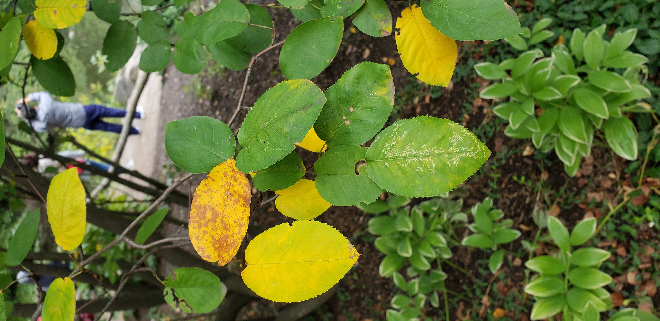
Prompt: Tell me how far into the scene the orange spotted leaf seen at 220,212 sits, measured from the camera. I need it in cm.
Response: 29.3

Prompt: depth from camera for the green leaf seen at 424,156
I need it in cm.
Response: 27.6

Prompt: Length of the straight line joining the yellow leaf seen at 297,261 and the green leaf seen at 424,156? I need it in cm.
Response: 11.0

Prompt: What distance is the yellow leaf seen at 297,261 from the camera at? I need it in cm.
Response: 28.1

Prompt: How far is the spot at pixel 217,215 from me, looking through this camera? I need it in cm.
Response: 29.4

